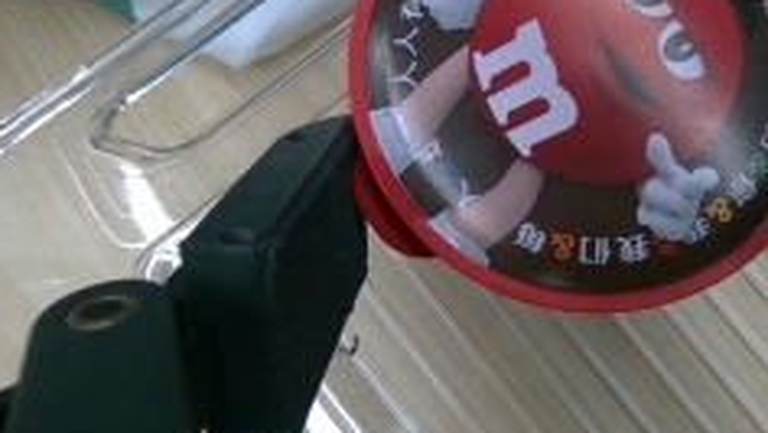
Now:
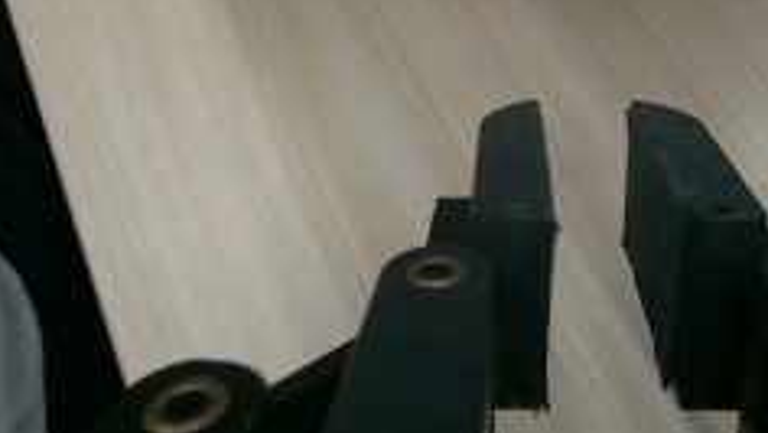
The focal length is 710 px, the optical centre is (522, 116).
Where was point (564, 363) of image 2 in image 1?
out of view
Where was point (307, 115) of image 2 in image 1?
out of view
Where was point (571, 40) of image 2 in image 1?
out of view
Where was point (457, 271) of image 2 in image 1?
on the gripper
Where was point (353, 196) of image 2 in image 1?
out of view
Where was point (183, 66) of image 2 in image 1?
out of view
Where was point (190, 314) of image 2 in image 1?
out of view
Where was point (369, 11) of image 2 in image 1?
out of view
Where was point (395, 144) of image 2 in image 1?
out of view
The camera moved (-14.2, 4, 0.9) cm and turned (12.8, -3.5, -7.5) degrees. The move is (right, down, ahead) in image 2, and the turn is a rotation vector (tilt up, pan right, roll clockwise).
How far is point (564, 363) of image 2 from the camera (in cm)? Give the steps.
Same point in image 1: out of view, so can't triangulate
Depth by eye: about 13.9 cm
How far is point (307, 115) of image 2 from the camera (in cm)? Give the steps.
Same point in image 1: out of view, so can't triangulate
Depth by eye: about 16.1 cm
